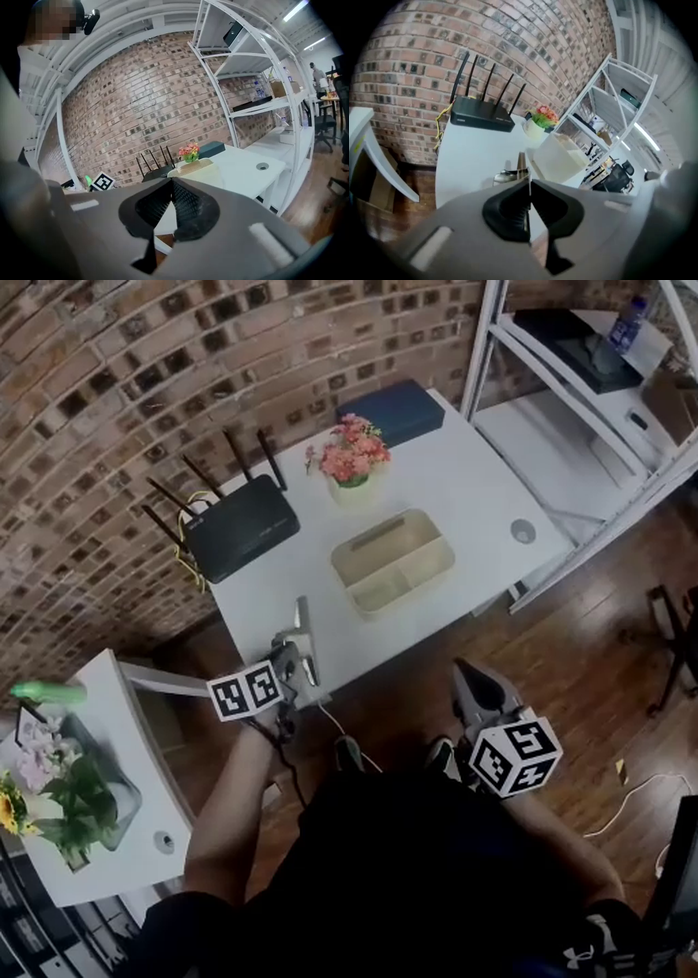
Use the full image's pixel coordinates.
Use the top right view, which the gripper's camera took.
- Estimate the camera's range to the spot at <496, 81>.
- 37.9 cm.
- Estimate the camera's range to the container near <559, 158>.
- 21.1 cm.
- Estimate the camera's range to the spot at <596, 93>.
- 69.0 cm.
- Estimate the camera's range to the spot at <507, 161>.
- 23.5 cm.
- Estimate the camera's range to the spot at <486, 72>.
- 32.2 cm.
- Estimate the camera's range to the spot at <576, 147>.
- 33.3 cm.
